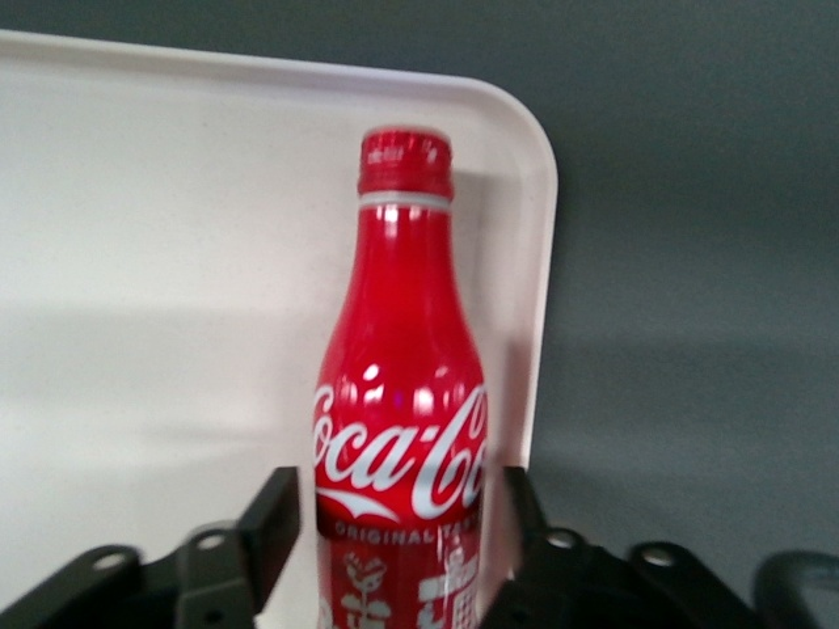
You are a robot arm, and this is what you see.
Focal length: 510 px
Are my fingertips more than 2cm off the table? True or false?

true

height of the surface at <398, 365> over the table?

5.4cm

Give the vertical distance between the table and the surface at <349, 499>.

5.4cm

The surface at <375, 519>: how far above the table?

5.6cm

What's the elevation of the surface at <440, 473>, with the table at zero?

5.5cm

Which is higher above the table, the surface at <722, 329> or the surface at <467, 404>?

the surface at <467, 404>

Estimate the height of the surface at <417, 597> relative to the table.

5.5cm

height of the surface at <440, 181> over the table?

4.2cm

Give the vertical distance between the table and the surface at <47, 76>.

0.0cm

